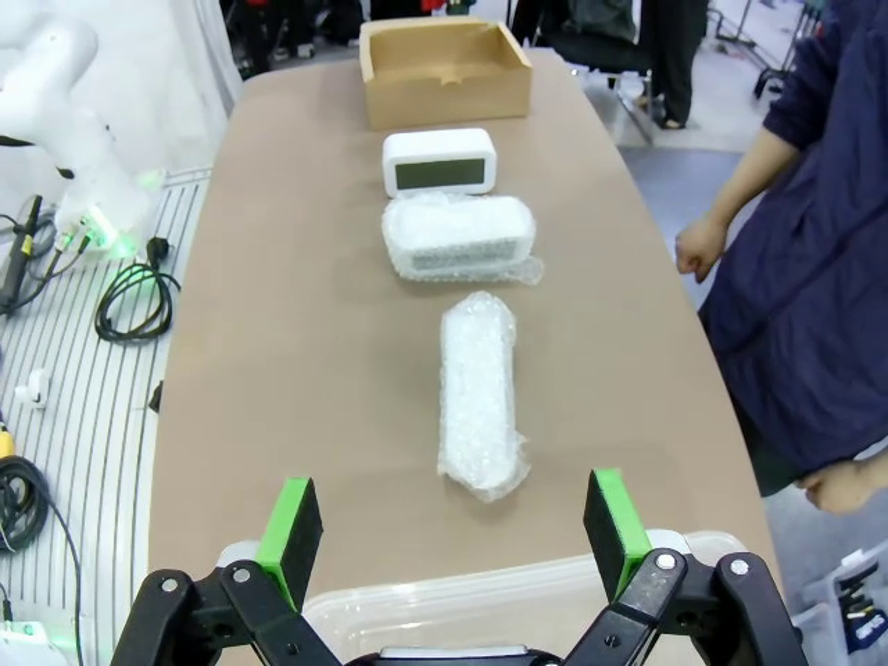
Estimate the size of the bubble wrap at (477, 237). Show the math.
True size ~ 15.0 cm
Endpoints: (383, 234), (533, 239)
Apparent size = sqrt((533 - 383)**2 + (239 - 234)**2) = 150 px
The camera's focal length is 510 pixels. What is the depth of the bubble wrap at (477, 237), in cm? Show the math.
Distance = focal length * true size / apparent size = 510 * 15.0 / 150 = 51.0 cm
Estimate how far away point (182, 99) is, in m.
1.598
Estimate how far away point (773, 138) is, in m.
0.526
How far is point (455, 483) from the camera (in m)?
0.438
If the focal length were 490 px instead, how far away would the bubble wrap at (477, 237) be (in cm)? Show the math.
Distance = focal length * true size / apparent size = 490 * 15.0 / 150 = 49.0 cm
